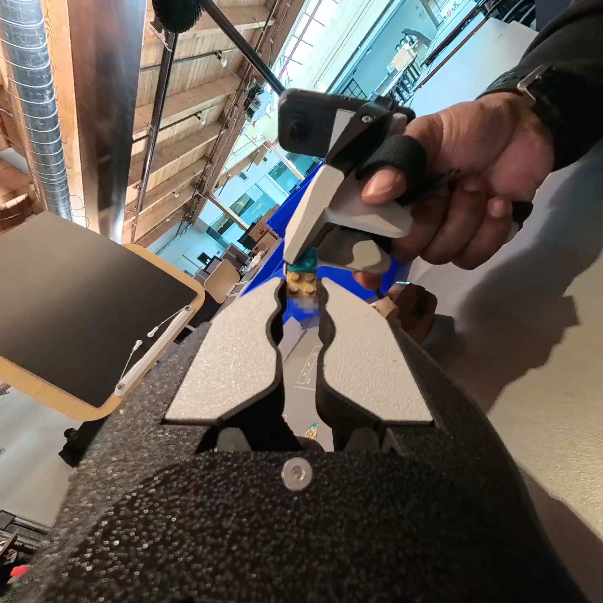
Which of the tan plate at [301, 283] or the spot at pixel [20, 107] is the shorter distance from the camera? The tan plate at [301, 283]
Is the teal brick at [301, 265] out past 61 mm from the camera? Yes
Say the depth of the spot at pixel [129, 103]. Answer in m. 2.277 m
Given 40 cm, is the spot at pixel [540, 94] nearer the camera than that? Yes
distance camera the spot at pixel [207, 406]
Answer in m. 0.065 m
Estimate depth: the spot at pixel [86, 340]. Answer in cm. 49.1 cm
